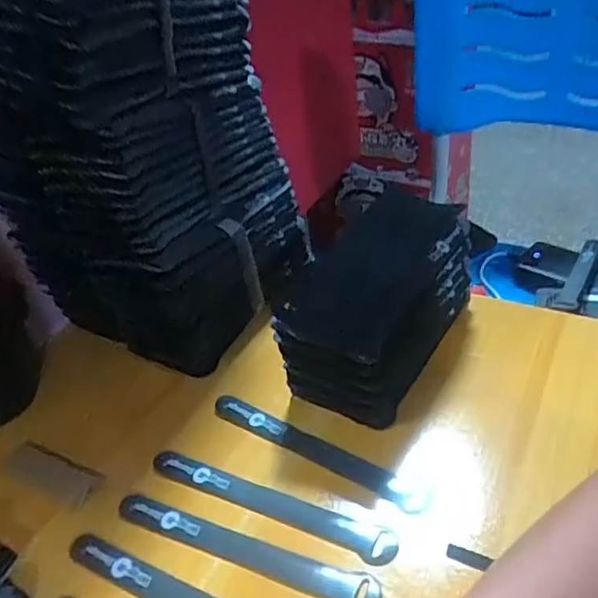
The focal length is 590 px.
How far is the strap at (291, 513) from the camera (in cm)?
42.0
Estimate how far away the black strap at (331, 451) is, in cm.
45.1
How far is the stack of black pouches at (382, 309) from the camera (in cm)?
50.3
